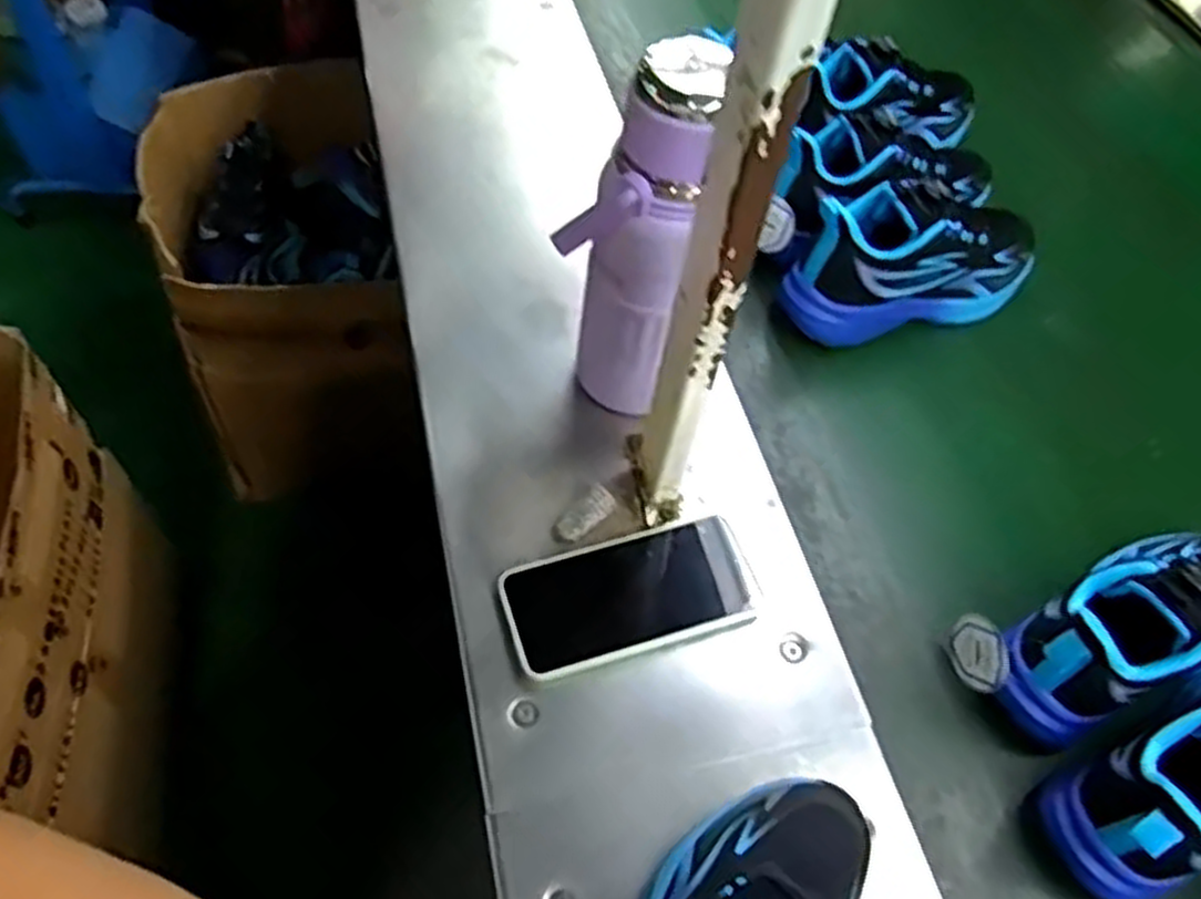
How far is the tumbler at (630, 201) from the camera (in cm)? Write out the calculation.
Opposite edges: (692, 33), (601, 406)
True size parallel to the image plane ≈ 24.4 cm
Size in the image = √((692 − 601)² + (406 − 33)²) = 384 px
Focal length ≈ 870 px
Distance from the camera = focal length × true size / size in the image = 870 × 24.4 / 384 = 55.3 cm
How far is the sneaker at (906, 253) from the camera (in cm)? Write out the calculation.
Opposite edges: (778, 286), (1034, 236)
True size parallel to the image plane ≈ 21.8 cm
Size in the image = √((1034 − 778)² + (286 − 236)²) = 261 px
Distance from the camera = focal length × true size / size in the image = 870 × 21.8 / 261 = 72.7 cm
